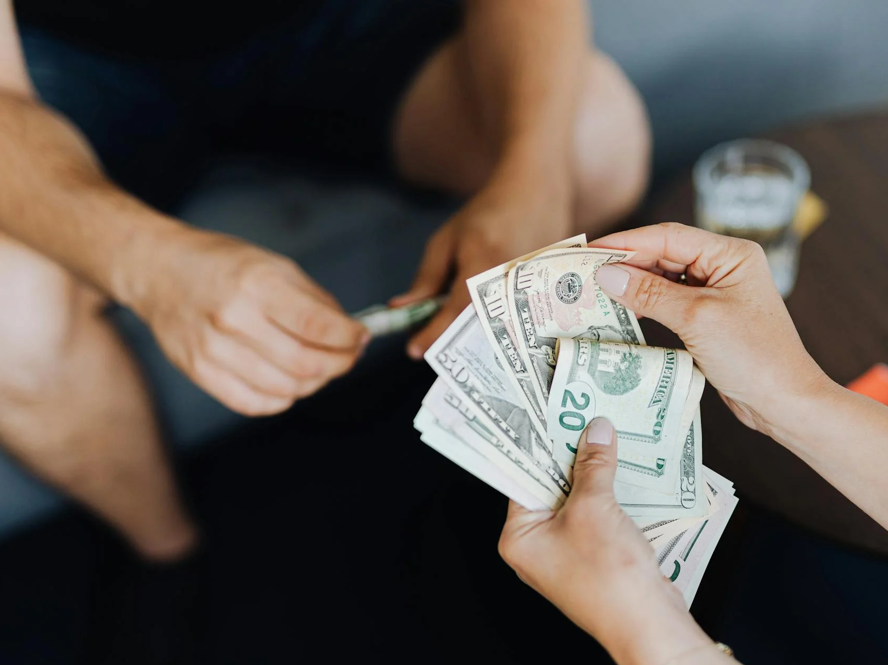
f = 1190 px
To grasp the glass of water at (755, 199), the gripper must open about 8.1 centimetres.
The camera sees the glass of water at (755, 199) at a depth of 78.4 centimetres.
